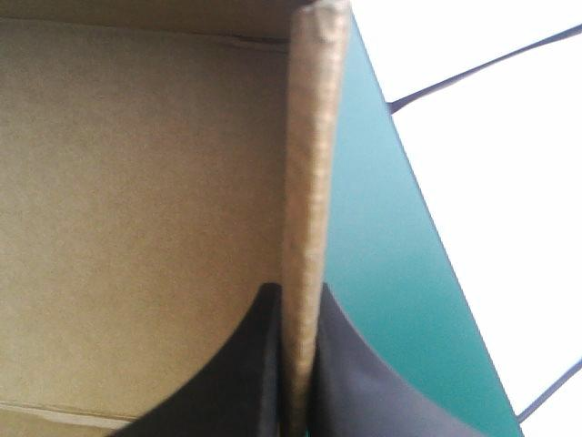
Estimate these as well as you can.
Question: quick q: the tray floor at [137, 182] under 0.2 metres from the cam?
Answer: Yes

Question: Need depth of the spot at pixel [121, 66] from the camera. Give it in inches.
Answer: From where the picture was taken, the spot at pixel [121, 66] is about 6.1 inches away.

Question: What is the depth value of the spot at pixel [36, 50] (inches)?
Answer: From the viewpoint of this photo, the spot at pixel [36, 50] is 6.1 inches away.

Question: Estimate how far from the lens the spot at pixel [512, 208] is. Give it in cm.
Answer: The spot at pixel [512, 208] has a depth from the camera of 31.0 centimetres.

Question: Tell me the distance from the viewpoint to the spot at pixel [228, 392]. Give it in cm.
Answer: The estimated depth of the spot at pixel [228, 392] from the camera is 7.0 centimetres.

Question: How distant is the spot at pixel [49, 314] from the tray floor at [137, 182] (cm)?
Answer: The vector from the tray floor at [137, 182] to the spot at pixel [49, 314] has a length of 6.8 centimetres.

